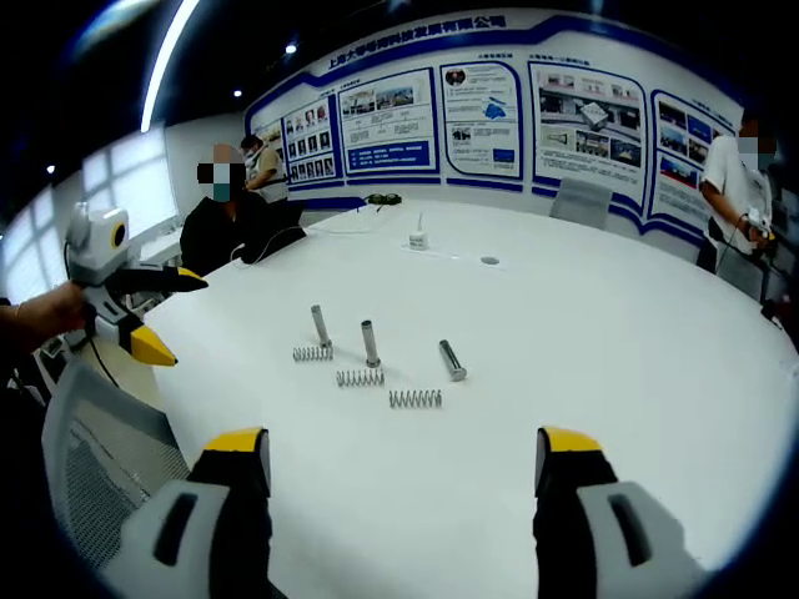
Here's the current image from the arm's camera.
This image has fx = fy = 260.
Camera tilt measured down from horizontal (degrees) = 31
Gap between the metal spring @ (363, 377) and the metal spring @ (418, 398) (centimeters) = 1.7
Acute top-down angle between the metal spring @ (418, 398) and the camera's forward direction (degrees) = 84
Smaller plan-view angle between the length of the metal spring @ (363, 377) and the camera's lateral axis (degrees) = 1
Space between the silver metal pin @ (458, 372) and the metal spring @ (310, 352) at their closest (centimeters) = 13.2
